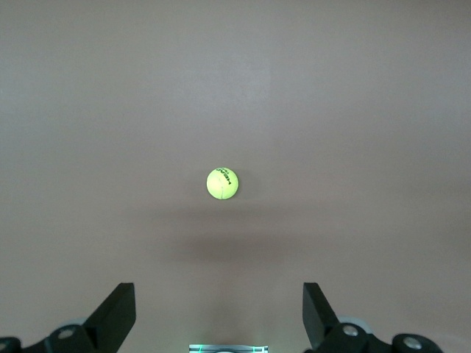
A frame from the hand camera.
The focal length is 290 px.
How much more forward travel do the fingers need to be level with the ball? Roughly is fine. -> Approx. 42 centimeters.
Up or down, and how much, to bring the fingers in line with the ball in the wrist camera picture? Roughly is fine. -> 2 centimeters up.
